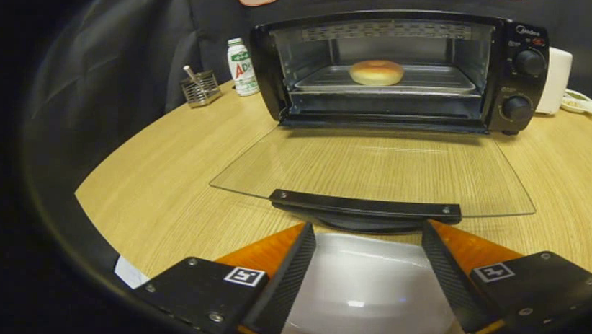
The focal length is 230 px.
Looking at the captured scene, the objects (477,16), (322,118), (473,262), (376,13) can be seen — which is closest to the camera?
(473,262)

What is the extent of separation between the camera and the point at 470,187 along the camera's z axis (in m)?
0.17

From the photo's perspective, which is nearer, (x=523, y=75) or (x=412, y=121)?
(x=523, y=75)

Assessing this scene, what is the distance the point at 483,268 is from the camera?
0.197 ft

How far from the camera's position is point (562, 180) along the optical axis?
122 mm

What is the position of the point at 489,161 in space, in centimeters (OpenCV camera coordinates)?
(20.6, 0.0, 18.7)

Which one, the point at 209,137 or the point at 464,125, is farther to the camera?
the point at 209,137

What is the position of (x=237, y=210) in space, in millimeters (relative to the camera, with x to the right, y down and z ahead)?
(-63, 51, 233)

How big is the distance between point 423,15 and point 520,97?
0.15 m

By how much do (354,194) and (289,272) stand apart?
12.6cm

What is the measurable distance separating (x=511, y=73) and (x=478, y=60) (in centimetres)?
5.8

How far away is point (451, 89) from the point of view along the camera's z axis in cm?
21.8

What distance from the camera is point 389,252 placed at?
14.6 cm

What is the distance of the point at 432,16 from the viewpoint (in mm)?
159

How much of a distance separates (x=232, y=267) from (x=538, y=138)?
1.226 feet

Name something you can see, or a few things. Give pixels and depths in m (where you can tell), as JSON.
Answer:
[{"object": "door", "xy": [374, 169], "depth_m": 0.234}, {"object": "toaster oven", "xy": [403, 71]}, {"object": "white plate", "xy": [367, 295]}]

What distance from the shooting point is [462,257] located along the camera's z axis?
79mm

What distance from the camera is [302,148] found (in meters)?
0.30
